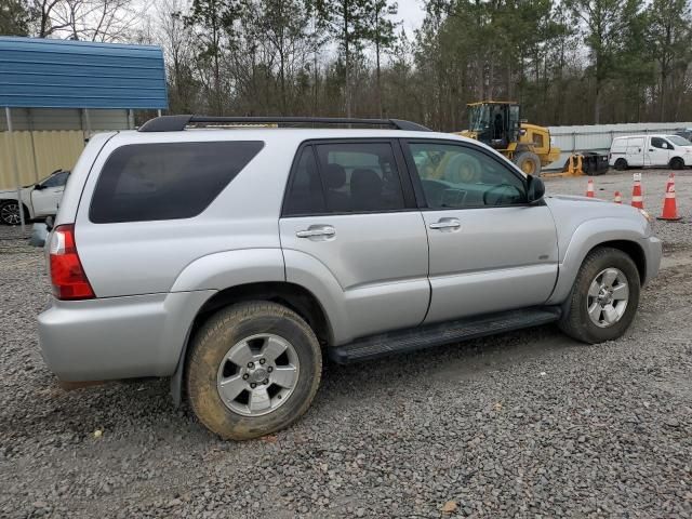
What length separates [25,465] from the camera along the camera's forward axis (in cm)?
309

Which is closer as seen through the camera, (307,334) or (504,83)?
(307,334)

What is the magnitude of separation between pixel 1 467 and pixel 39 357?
1.76 m

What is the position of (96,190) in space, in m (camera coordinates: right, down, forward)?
(-1.33, -0.37, 2.96)

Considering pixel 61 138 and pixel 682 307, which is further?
pixel 61 138

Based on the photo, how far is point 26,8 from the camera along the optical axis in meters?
25.3

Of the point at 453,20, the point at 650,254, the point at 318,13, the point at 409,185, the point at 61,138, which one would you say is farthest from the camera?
the point at 453,20

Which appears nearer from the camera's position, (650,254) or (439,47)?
(650,254)

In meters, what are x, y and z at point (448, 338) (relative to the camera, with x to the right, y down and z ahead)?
(0.71, 0.55, 3.82)

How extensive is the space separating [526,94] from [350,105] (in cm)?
1878

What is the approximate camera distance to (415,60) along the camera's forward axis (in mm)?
40062

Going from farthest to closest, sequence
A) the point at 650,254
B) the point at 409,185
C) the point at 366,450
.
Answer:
the point at 650,254, the point at 409,185, the point at 366,450

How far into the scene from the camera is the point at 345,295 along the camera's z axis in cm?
345

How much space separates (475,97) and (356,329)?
41401 mm

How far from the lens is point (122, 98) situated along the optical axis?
13805mm

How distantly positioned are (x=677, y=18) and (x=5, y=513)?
55.1 m

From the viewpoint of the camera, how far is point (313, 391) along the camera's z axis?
11.3ft

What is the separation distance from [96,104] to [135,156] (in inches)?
469

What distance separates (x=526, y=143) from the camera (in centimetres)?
2312

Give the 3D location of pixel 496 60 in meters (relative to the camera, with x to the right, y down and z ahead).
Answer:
(10.43, -13.80, 38.22)

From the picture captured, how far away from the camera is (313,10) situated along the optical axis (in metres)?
31.1

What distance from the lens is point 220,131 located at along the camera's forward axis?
3373 millimetres

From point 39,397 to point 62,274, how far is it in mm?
1592
